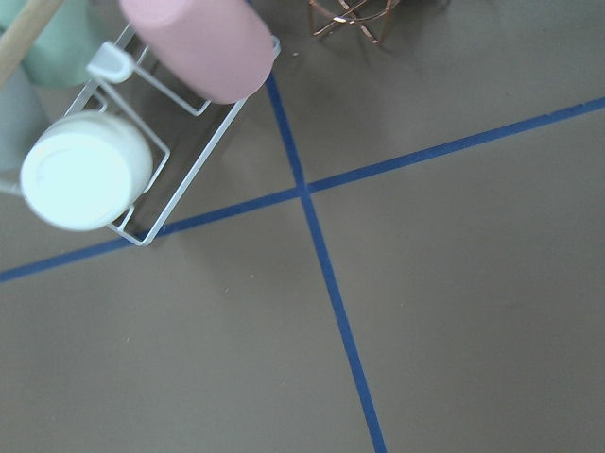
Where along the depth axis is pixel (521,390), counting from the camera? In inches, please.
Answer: Approximately 14.6 inches.
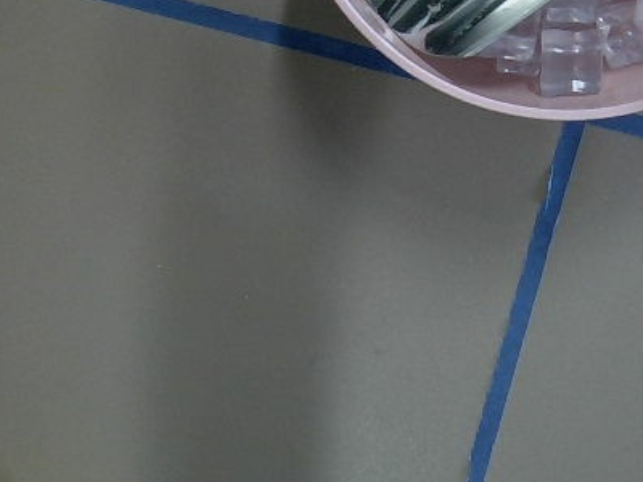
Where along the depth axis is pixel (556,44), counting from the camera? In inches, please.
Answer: Approximately 11.6 inches.
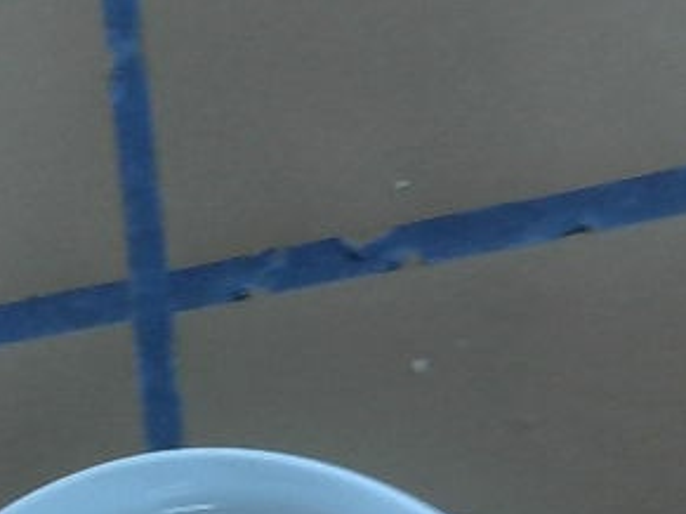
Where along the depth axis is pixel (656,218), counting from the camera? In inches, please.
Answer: Approximately 8.7 inches.
